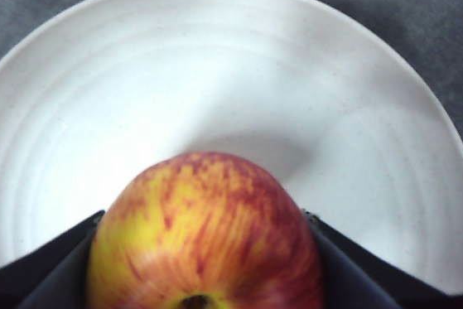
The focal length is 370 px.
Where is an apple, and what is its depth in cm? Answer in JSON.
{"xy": [204, 237], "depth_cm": 8.7}
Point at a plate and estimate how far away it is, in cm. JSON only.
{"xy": [155, 70], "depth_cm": 14.5}
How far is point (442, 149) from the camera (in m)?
0.130
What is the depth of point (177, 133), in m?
0.151
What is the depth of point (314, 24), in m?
0.129
